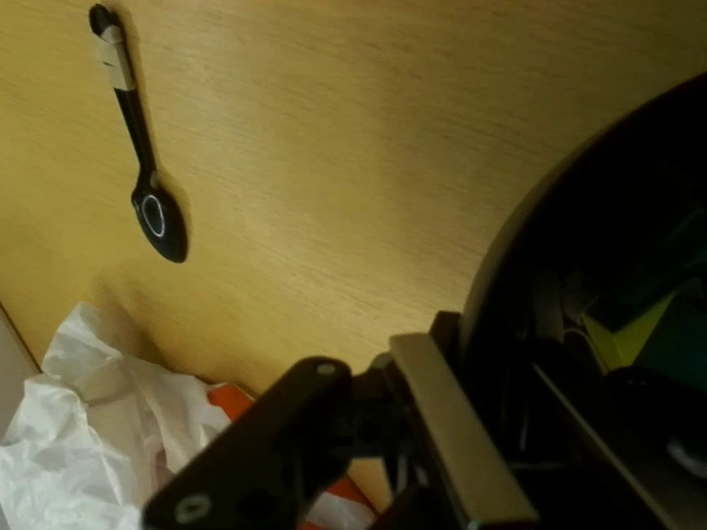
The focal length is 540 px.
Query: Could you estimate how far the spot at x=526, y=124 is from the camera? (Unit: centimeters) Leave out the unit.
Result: 21.2
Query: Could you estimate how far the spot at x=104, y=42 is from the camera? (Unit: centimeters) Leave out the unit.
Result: 30.0
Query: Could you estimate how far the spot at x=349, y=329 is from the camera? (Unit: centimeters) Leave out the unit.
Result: 31.0
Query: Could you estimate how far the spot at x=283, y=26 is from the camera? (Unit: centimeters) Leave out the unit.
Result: 25.0
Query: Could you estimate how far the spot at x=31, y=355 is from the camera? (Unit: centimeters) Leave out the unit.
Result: 56.2
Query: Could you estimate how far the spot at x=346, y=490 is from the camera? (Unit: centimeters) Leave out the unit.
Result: 36.1
